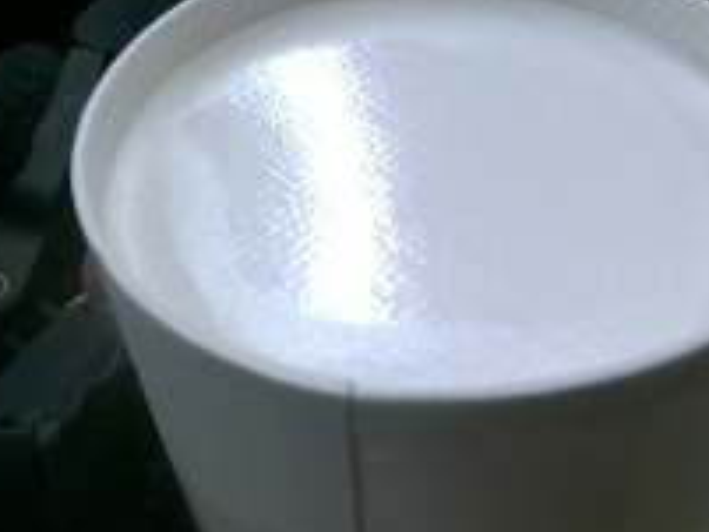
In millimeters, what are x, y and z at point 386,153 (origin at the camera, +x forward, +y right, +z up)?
(72, 3, 10)

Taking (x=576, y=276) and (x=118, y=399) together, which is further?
(x=118, y=399)

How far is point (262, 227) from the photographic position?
0.07 meters

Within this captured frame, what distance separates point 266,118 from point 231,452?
0.106 ft

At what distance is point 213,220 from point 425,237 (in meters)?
0.02

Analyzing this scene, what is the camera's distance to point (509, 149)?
0.199 ft

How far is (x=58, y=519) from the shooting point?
0.215 ft

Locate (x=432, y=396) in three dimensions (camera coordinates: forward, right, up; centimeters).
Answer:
(4.5, 0.5, -0.8)

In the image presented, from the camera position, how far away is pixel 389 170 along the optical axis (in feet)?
0.23

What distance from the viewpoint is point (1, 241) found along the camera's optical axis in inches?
5.12

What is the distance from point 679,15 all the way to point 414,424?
4.4 centimetres

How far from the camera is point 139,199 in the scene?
0.07m

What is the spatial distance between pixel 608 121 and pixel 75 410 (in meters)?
0.05

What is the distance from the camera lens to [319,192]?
7.0 cm

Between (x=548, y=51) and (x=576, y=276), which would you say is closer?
(x=576, y=276)

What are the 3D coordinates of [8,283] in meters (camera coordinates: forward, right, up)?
(0.124, -0.056, -0.003)

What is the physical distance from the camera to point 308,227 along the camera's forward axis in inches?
2.66

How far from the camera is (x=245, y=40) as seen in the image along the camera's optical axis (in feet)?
0.27
